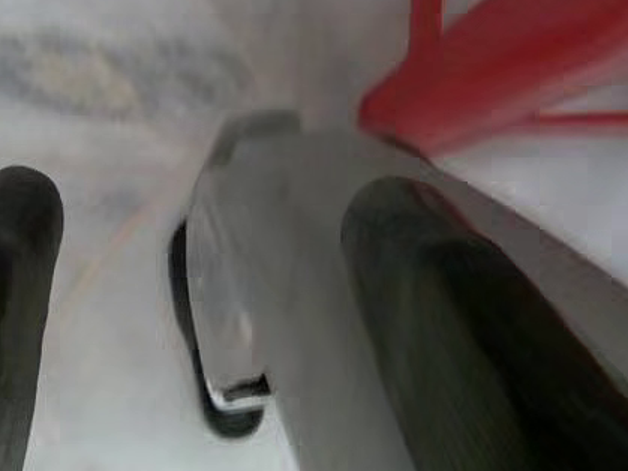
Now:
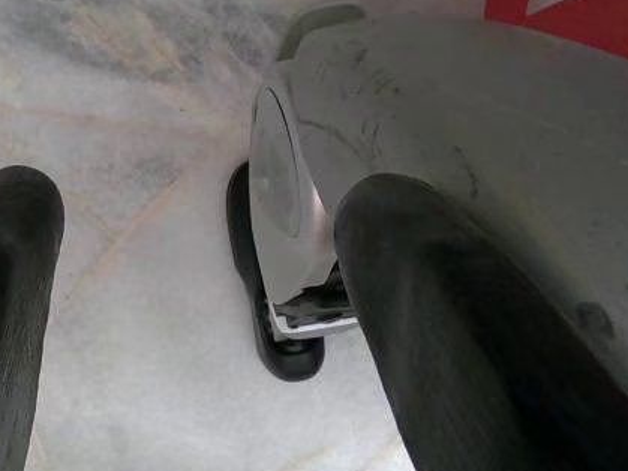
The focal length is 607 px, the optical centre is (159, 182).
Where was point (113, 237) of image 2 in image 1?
[82, 273]
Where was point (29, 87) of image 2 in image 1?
out of view
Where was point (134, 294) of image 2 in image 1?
[104, 328]
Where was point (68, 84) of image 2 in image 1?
[33, 128]
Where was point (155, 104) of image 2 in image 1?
[116, 142]
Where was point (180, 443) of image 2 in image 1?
out of view
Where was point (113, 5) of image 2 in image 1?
[73, 53]
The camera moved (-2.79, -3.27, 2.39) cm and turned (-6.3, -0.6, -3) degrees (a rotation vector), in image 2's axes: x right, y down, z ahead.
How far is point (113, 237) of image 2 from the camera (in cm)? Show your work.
Same point in image 1: (82, 273)
Lens distortion: small
Corrected for the turn = (82, 273) rotated by (6.3, 0.6, 3) degrees = (86, 202)
Shift in y = 202 − 237 = -35 px
Pixels from centre = 202 − 182 = 20 px
Depth = (focal length × move down − pixels from centre × move ahead) ÷ shift = (607 × (-3.27) − 20 × 2.39) ÷ (-35) = (-1984.89 − 47.8) ÷ (-35) = -2032.69 ÷ (-35) = 58.1 cm
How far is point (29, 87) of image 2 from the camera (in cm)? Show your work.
Same point in image 1: out of view, so can't triangulate
Depth by eye ≈ 56.6 cm
